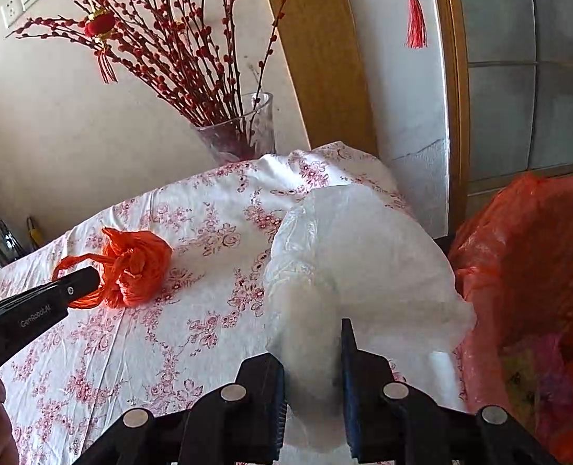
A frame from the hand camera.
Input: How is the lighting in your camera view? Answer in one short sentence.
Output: The scene is lit well enough to see clearly, with soft, fairly even light.
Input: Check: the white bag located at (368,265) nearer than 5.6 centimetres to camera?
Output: No.
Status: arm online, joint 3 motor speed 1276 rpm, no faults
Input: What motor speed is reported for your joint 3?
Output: 1276 rpm
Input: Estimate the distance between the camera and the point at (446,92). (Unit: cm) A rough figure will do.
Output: The depth is 67 centimetres.
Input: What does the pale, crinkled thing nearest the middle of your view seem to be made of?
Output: Thin, translucent plastic
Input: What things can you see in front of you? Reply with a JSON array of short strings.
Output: ["translucent white plastic bag", "knotted orange-red bag", "large red bag", "floral tablecloth", "glass vase", "branches with red buds", "red tassel", "black gripper"]
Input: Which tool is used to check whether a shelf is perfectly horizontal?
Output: A spirit level
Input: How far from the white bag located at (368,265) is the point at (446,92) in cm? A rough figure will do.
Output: Just about 74 centimetres.
